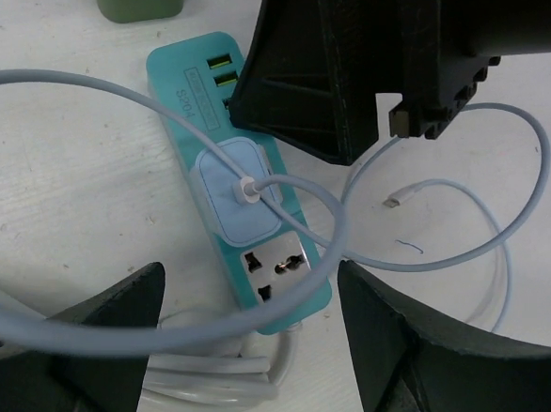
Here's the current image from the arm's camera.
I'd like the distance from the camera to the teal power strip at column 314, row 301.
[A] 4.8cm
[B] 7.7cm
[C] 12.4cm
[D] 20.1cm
[D]
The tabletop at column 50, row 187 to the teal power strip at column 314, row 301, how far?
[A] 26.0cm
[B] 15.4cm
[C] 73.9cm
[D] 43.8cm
[B]
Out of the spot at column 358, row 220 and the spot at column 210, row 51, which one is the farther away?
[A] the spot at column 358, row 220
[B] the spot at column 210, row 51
[A]
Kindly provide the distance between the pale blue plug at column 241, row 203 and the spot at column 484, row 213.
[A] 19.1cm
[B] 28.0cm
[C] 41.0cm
[A]
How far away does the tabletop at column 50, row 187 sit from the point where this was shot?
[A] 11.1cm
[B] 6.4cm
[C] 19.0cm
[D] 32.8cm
[C]
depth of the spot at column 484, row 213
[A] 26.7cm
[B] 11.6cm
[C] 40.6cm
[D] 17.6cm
[A]
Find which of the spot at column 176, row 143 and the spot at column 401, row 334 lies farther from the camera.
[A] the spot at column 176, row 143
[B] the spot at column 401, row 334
[A]
